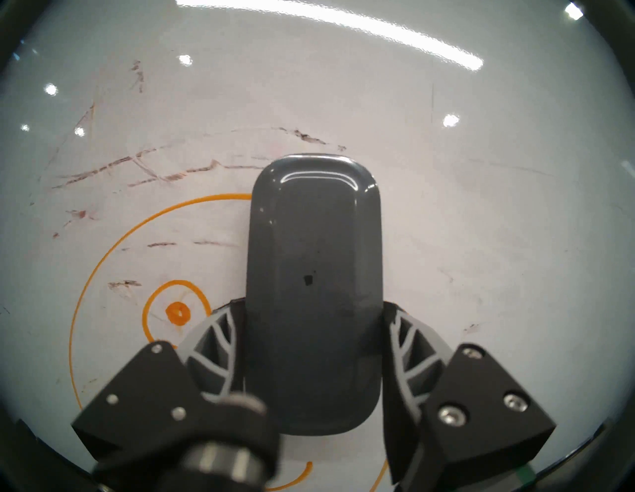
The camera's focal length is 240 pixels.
Side to side, the width of the eraser located at (314, 275) is about 0.06 m.
The eraser located at (314, 275) appears at a camera distance of 0.10 m.
The estimate for the length of the eraser located at (314, 275) is 0.13 m.
